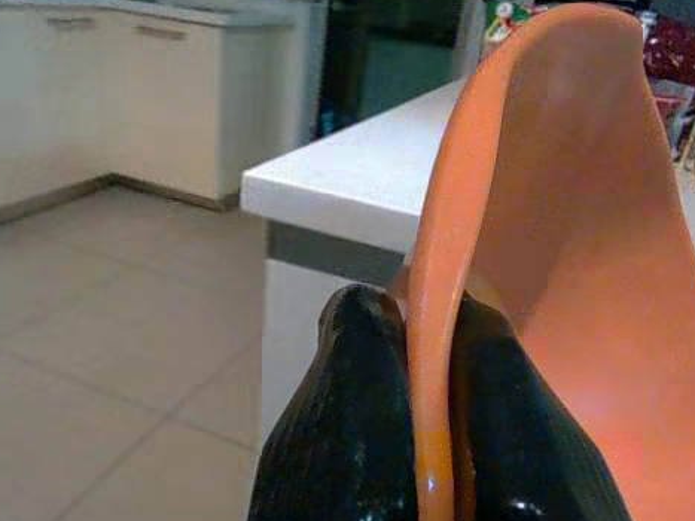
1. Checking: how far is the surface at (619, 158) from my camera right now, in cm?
15.6cm.
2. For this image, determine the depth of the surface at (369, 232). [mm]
489mm.
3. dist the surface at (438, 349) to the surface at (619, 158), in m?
0.111m.
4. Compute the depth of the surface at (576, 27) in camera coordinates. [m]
0.107m.
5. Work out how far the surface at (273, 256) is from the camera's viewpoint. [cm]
54.3cm.
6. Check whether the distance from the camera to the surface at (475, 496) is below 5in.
Yes.
